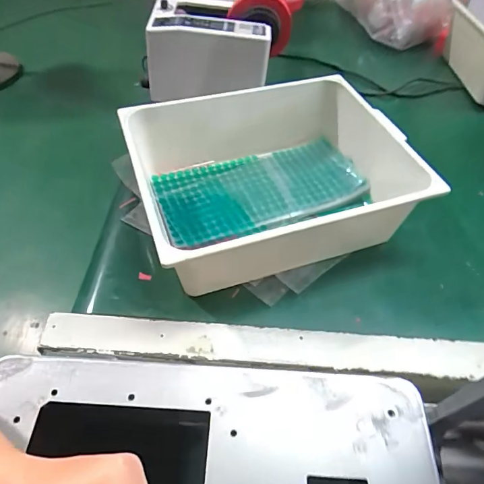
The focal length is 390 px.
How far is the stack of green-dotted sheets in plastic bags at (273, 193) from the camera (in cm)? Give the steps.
Opposite edges: (163, 224), (365, 178)
True span ≈ 31.3 cm
Span in the image = sqrt((365 - 163)^2 + (224 - 178)^2) = 207 px
Distance from the camera = focal length * true span / span in the image = 390 * 31.3 / 207 = 59.0 cm
